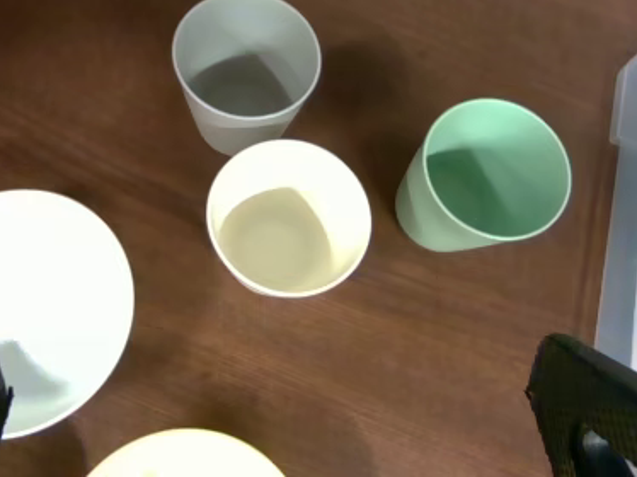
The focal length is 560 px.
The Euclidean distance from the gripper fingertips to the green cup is 11 inches.
